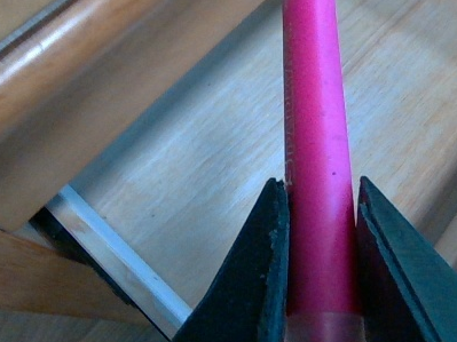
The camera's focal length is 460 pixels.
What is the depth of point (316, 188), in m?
0.094
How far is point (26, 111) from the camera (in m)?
0.140
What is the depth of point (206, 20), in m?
0.216
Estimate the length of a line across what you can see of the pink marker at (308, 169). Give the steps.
Actual size ≈ 1.4 cm
Edges: (286, 169), (350, 169)
Size in pixels = 350 − 286 = 64 px
